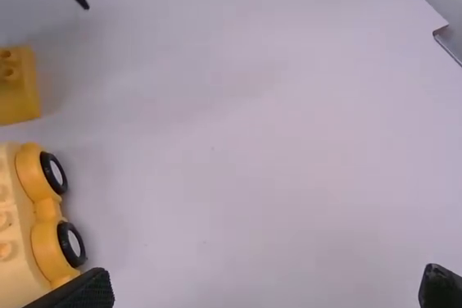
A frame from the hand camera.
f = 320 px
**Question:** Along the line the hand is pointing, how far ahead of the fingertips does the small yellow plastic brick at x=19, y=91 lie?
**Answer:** About 14.4 centimeters along the axis.

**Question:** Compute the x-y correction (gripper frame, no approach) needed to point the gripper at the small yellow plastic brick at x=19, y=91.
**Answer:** It's 16.6 centimeters to the left and 2.5 centimeters up in the gripper's frame.

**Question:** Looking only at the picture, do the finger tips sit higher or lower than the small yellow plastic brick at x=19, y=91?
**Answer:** The finger tips are lower in the picture.

